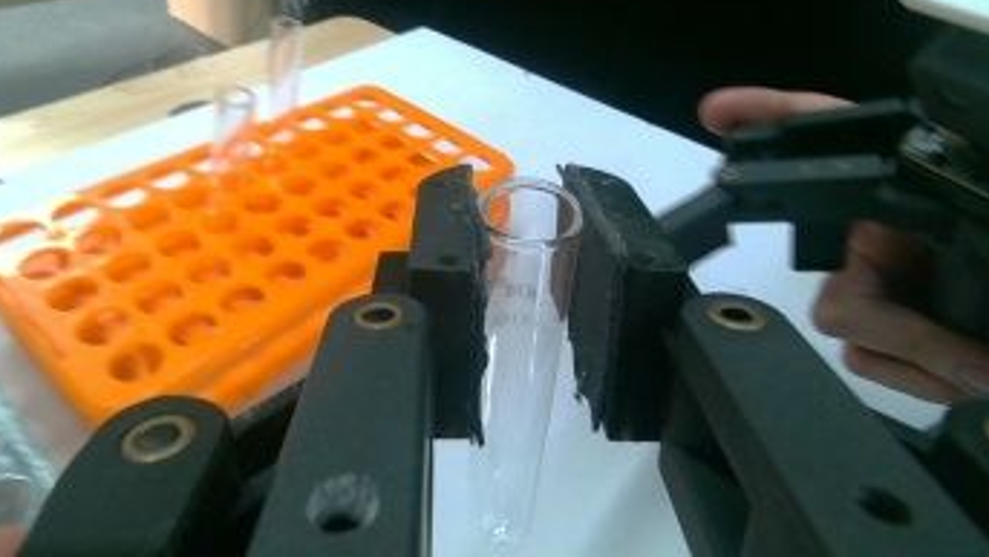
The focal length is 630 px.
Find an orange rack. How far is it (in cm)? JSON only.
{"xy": [165, 284], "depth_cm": 25.2}
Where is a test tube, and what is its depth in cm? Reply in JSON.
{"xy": [529, 209], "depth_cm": 10.1}
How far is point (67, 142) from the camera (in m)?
0.432
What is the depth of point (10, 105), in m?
1.628
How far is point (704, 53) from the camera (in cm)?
104.9
